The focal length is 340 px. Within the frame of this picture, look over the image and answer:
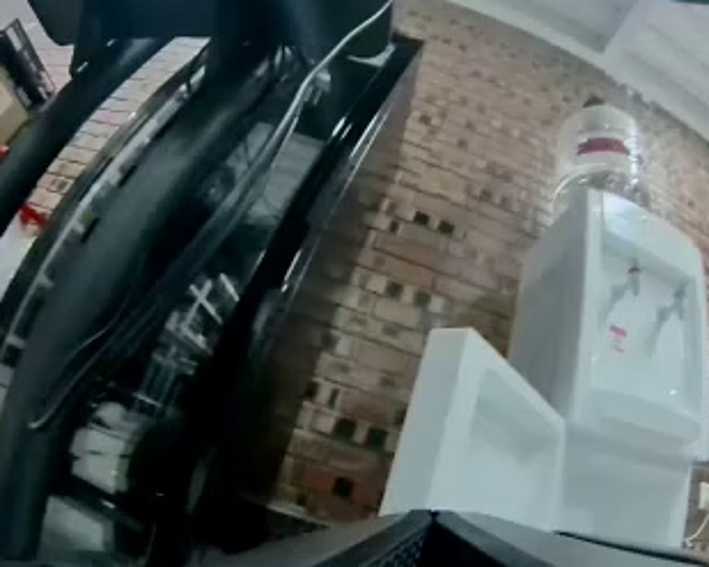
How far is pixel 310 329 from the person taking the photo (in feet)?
1.847

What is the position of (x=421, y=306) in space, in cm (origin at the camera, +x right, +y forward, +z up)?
(15.9, 82.5, -5.3)

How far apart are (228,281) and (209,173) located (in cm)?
12.0

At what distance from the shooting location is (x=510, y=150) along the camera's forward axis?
1.094 metres

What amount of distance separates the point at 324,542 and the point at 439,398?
0.146 m

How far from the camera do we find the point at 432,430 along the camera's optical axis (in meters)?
0.194

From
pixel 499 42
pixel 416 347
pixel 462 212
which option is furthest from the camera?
pixel 499 42

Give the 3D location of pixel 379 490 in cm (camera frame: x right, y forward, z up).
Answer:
(4.0, 63.6, -42.5)

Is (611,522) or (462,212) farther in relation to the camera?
(462,212)

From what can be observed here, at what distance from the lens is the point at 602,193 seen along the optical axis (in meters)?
0.523

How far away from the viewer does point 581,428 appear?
34.4 centimetres

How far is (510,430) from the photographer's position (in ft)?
1.013

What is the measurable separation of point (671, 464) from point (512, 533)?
51.2cm

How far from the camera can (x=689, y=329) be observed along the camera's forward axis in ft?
1.399

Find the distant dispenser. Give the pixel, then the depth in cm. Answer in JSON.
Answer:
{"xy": [616, 345], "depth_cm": 42.5}

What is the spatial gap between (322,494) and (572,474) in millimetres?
493

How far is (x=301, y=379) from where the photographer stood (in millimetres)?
600

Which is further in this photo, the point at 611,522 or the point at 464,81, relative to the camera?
the point at 464,81
